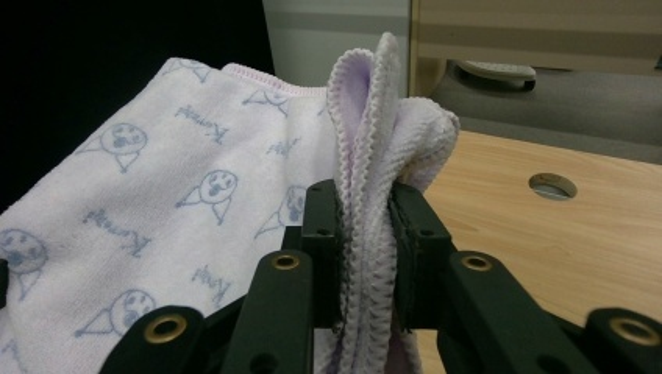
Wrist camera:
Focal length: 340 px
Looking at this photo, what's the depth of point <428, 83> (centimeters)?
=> About 163.5 centimeters
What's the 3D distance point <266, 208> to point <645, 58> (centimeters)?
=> About 145.0 centimeters
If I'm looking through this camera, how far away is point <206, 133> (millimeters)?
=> About 163 millimeters
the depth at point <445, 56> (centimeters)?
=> About 134.4 centimeters
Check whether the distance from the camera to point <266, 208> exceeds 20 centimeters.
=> No
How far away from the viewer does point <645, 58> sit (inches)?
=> About 42.1 inches
